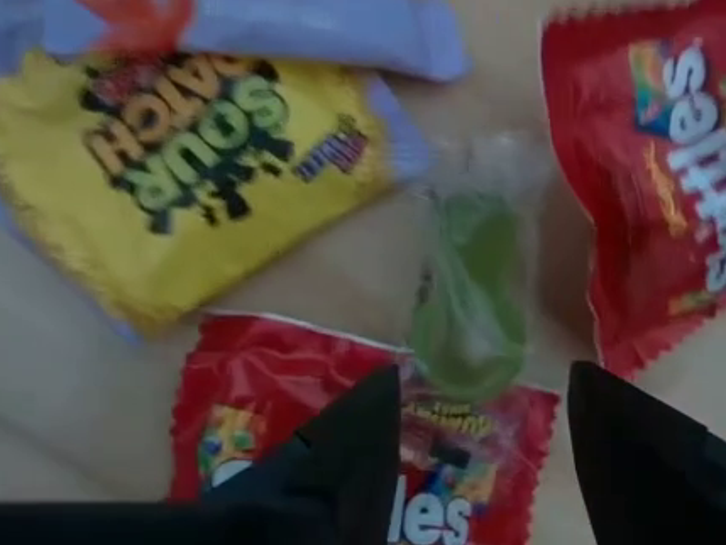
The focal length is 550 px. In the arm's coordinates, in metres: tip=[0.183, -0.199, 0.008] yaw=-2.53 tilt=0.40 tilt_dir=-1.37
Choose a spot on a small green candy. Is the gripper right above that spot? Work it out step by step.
Small green candy: at (469, 297)
Going straight down, the gripper lands at: (461, 376)
Gap right in the image ≈ 0.001 m
Gap up in the image ≈ 0.017 m
Image right, in the arm's axes = (cos(yaw), sin(yaw)) = (cos(-2.53), sin(-2.53)) = (-0.819, -0.574)
Image up, in the arm's axes = (-sin(yaw), cos(yaw)) = (0.574, -0.819)
Move = gap right × image right + gap up × image up = 0.001 × (-0.819, -0.574) + 0.017 × (0.574, -0.819) = (0.009, -0.014) m
New position = tip + move = (0.183, -0.199) + (0.009, -0.014) = (0.192, -0.213) m
Distance to move = √(0.009² + (-0.014)²) = 0.017 m
Lined up (within 0.02 m)? 0.017 < 0.02, so yes
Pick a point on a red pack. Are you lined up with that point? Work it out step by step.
Red pack: at (693, 170)
Going straight down, the gripper lands at: (461, 376)
Gap right in the image ≈ 0.041 m
Gap up in the image ≈ 0.042 m
Image right, in the arm's axes = (cos(yaw), sin(yaw)) = (cos(-2.53), sin(-2.53)) = (-0.819, -0.574)
Image up, in the arm's axes = (-sin(yaw), cos(yaw)) = (0.574, -0.819)
Move = gap right × image right + gap up × image up = 0.041 × (-0.819, -0.574) + 0.042 × (0.574, -0.819) = (-0.009, -0.058) m
New position = tip + move = (0.183, -0.199) + (-0.009, -0.058) = (0.174, -0.257) m
Distance to move = √((-0.009)² + (-0.058)²) = 0.059 m
Lined up (within 0.02 m)? 0.059 ≥ 0.02, so no
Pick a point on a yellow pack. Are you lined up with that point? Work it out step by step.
Yellow pack: at (187, 153)
Going straight down, the gripper lands at: (461, 376)
Gap right in the image ≈ -0.057 m
Gap up in the image ≈ 0.047 m
Image right, in the arm's axes = (cos(yaw), sin(yaw)) = (cos(-2.53), sin(-2.53)) = (-0.819, -0.574)
Image up, in the arm's axes = (-sin(yaw), cos(yaw)) = (0.574, -0.819)
Move = gap right × image right + gap up × image up = -0.057 × (-0.819, -0.574) + 0.047 × (0.574, -0.819) = (0.074, -0.006) m
New position = tip + move = (0.183, -0.199) + (0.074, -0.006) = (0.257, -0.205) m
Distance to move = √(0.074² + (-0.006)²) = 0.074 m
Lined up (within 0.02 m)? 0.074 ≥ 0.02, so no
